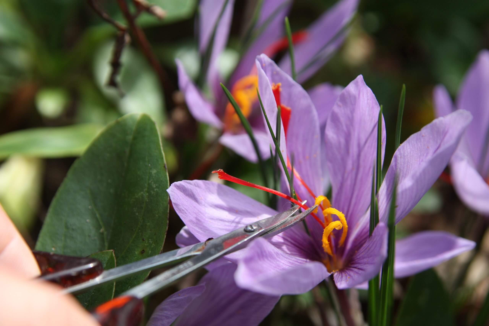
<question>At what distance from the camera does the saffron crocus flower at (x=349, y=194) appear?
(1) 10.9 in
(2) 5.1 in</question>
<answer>2</answer>
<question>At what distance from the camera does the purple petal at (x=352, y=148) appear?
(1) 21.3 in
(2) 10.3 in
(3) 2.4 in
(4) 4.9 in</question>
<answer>4</answer>
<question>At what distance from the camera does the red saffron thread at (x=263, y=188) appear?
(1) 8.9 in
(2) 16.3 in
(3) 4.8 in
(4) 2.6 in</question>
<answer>3</answer>
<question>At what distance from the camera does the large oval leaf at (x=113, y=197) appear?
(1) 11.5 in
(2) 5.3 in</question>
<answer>2</answer>
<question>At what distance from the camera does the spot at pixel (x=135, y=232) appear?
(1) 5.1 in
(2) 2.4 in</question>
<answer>1</answer>
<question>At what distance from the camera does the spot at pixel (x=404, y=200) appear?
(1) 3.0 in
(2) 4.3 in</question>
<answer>2</answer>
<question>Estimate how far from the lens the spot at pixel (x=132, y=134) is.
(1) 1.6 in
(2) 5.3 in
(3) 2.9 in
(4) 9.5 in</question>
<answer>2</answer>
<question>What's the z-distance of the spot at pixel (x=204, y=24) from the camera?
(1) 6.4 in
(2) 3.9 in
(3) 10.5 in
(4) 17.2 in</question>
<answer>1</answer>
